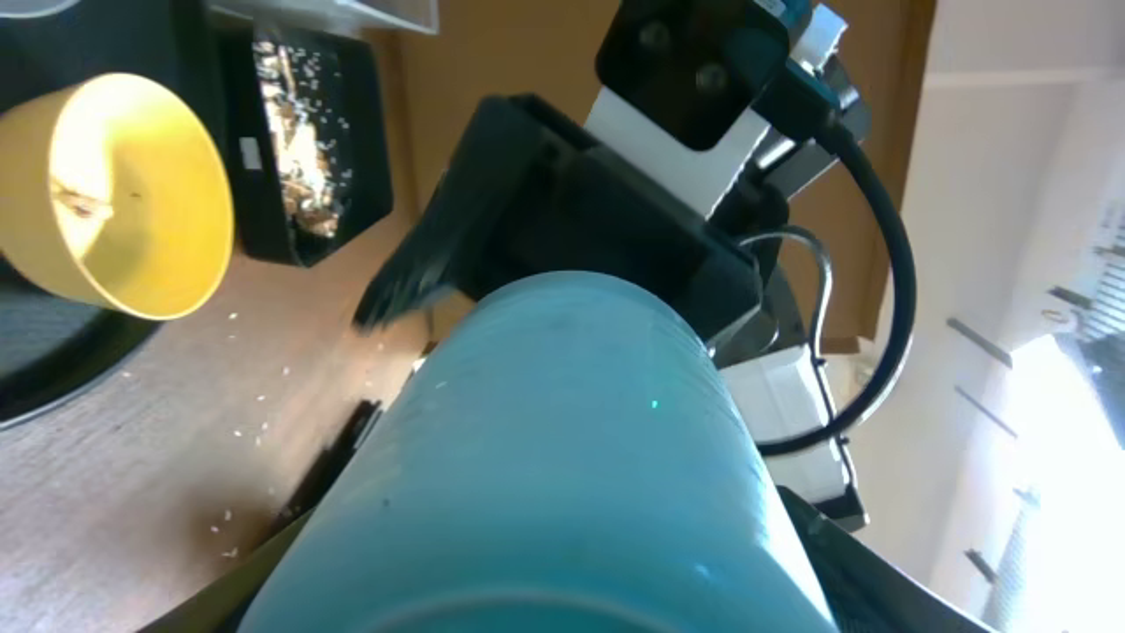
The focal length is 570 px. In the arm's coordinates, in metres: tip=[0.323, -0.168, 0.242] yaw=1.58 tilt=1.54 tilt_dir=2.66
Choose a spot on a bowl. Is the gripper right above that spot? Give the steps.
Bowl: pixel (115, 192)
Going straight down, the gripper lands: left of the image
Error right in the image ≈ 0.103 m
Error up in the image ≈ 0.210 m
Image right, in the arm's axes = (cos(yaw), sin(yaw)) = (cos(1.58), sin(1.58)) = (-0.009, 1.000)
Image up, in the arm's axes = (-sin(yaw), cos(yaw)) = (-1.000, -0.009)
Move = error right × image right + error up × image up = 0.103 × (-0.009, 1.000) + 0.210 × (-1.000, -0.009) = (-0.211, 0.101) m
New position = tip + move = (0.323, -0.168) + (-0.211, 0.101) = (0.112, -0.067) m
Length of the move = √((-0.211)² + 0.101²) = 0.234 m
Lined up (within 0.02 m)? 0.234 ≥ 0.02, so no
